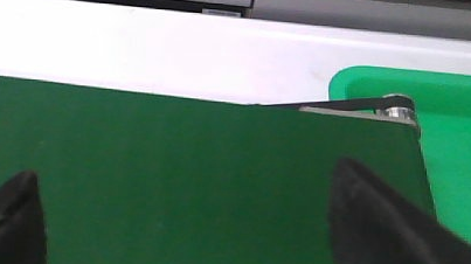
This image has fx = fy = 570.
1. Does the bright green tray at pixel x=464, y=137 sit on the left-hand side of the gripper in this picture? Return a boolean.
False
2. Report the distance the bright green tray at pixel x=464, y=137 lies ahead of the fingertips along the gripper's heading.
12.5 inches.
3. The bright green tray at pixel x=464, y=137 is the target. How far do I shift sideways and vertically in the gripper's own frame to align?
Right: 8.8 inches and down: 6.2 inches.
